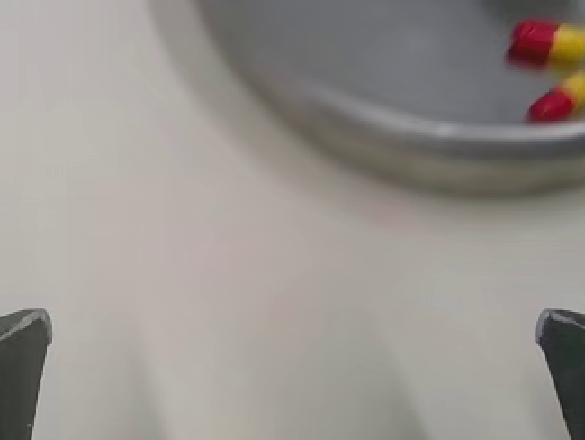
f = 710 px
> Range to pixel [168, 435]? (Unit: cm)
13.1
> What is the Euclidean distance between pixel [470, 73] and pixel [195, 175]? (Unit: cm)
7.8
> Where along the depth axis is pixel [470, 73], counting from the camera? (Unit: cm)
19.3
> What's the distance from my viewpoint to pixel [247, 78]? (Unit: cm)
19.2
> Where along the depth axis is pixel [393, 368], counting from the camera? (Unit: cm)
14.0
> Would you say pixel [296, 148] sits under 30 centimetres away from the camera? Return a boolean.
true
